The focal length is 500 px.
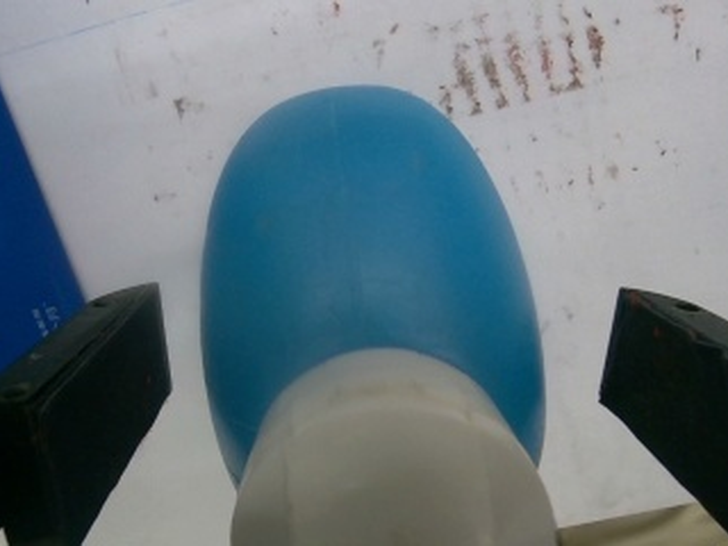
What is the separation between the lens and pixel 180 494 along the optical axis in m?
0.261

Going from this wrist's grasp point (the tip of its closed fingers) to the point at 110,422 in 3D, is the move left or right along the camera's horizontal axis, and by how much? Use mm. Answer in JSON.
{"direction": "left", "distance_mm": 43}

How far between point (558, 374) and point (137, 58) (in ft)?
0.819

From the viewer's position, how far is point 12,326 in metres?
0.181

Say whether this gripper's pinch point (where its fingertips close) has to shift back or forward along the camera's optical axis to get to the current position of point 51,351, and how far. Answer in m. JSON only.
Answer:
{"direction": "back", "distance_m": 0.043}

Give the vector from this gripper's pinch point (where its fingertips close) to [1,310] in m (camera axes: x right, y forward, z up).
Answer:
(-0.140, 0.064, -0.007)

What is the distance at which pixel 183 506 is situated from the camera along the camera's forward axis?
26.2cm

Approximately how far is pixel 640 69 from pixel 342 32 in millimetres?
132

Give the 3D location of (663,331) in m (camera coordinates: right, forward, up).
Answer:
(0.050, 0.085, -0.010)

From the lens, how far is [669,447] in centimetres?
8.6

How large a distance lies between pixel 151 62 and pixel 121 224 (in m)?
0.073

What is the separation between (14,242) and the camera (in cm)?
19.1

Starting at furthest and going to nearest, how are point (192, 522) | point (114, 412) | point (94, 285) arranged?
1. point (192, 522)
2. point (94, 285)
3. point (114, 412)

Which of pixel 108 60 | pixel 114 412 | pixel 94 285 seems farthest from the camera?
pixel 94 285

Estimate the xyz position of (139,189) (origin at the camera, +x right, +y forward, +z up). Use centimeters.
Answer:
(-10.3, 22.1, 3.8)

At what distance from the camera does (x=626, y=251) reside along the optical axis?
0.243 metres

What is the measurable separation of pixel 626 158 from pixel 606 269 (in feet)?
0.172

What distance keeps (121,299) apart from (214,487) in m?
0.207

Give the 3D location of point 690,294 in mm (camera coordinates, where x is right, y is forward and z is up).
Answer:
(159, 250, -11)

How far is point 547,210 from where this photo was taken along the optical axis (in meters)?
0.236

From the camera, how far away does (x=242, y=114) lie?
21.7 centimetres

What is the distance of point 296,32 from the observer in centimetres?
21.1

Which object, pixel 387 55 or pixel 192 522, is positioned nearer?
pixel 387 55

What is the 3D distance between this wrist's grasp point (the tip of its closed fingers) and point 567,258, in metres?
0.160

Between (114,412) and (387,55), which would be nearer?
(114,412)

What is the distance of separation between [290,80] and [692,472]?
0.197 meters
